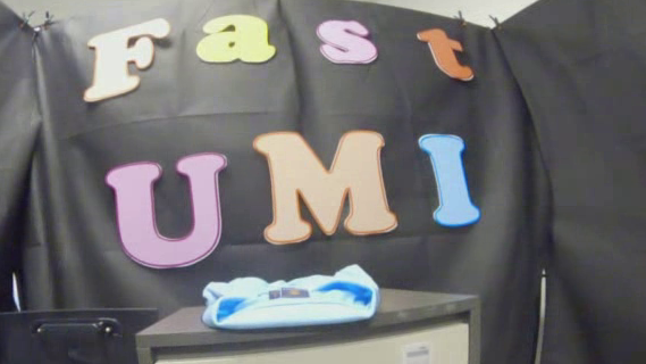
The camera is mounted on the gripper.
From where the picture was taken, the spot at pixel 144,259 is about 80.2 cm away.
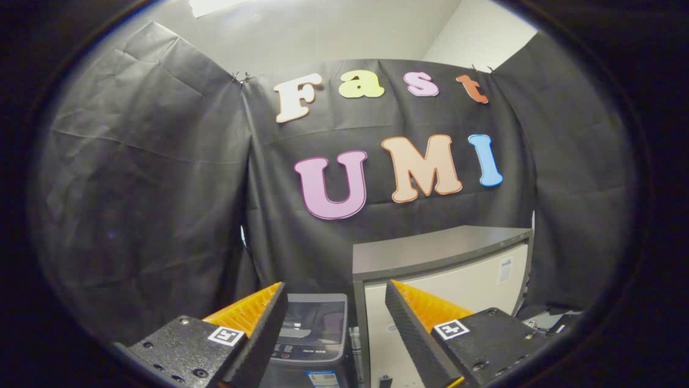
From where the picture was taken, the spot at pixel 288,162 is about 87.6 cm away.
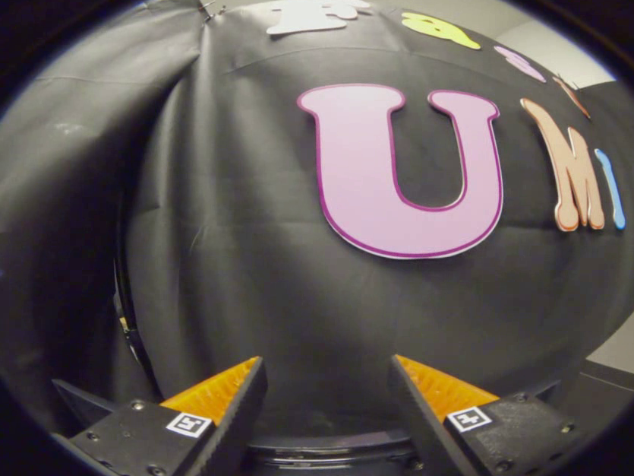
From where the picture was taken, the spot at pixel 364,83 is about 31.0 cm away.
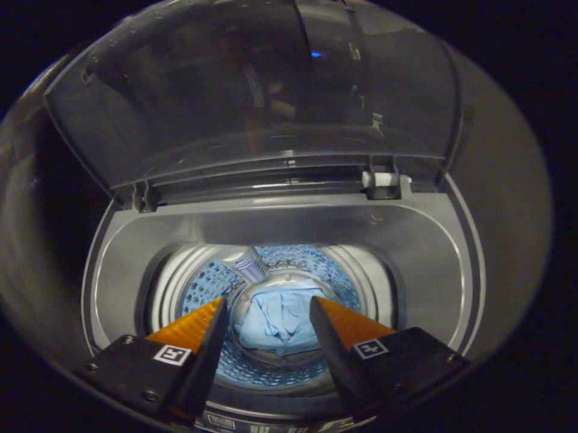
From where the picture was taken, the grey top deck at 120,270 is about 14.9 cm away.
